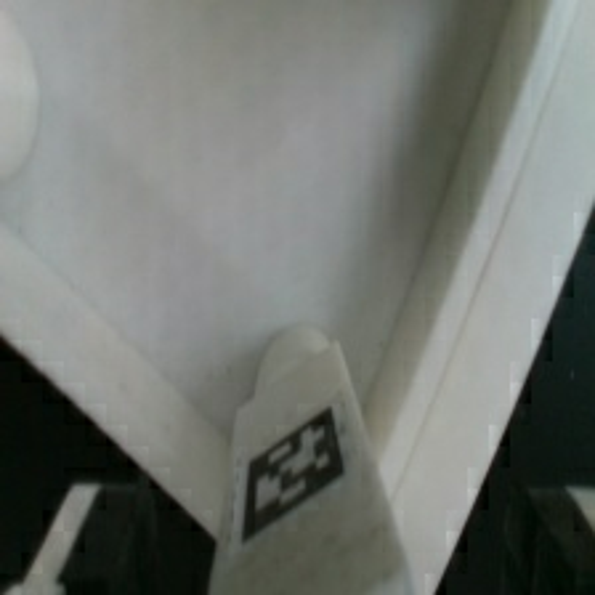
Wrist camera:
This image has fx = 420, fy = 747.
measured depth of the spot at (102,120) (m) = 0.132
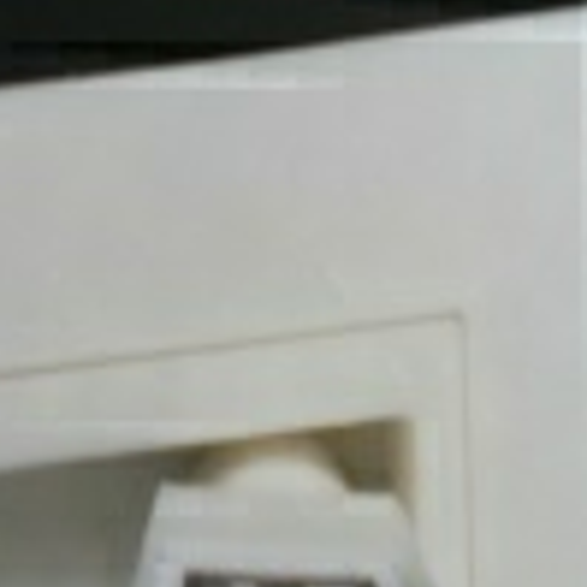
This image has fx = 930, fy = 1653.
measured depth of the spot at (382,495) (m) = 0.125
